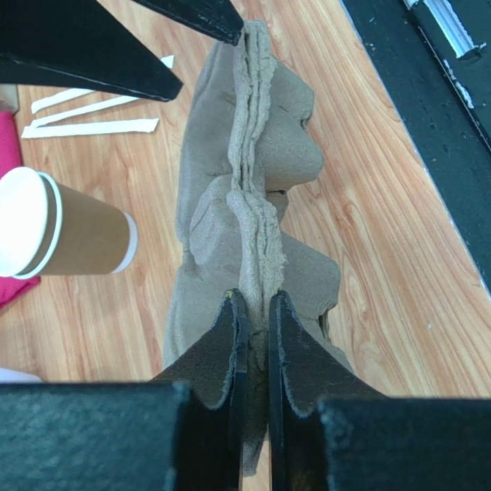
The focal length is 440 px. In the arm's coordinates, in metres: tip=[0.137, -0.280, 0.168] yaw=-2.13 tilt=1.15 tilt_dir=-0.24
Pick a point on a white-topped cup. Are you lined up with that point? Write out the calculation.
White-topped cup: pixel (56, 232)
Where the gripper would land if it went straight down: (315, 310)
Gap right in the image: about -0.232 m
Gap up in the image: about 0.061 m
Image right, in the arm's axes = (cos(yaw), sin(yaw)) = (cos(-2.13), sin(-2.13)) = (-0.531, -0.848)
Image up, in the arm's axes = (-sin(yaw), cos(yaw)) = (0.848, -0.531)
Move = gap right * image right + gap up * image up = -0.232 * (-0.531, -0.848) + 0.061 * (0.848, -0.531) = (0.175, 0.164) m
Target = tip + move = (0.137, -0.280) + (0.175, 0.164) = (0.312, -0.116) m
Length of the move = sqrt(0.175^2 + 0.164^2) = 0.240 m
Lined up (within 0.02 m)? 0.240 >= 0.02, so no
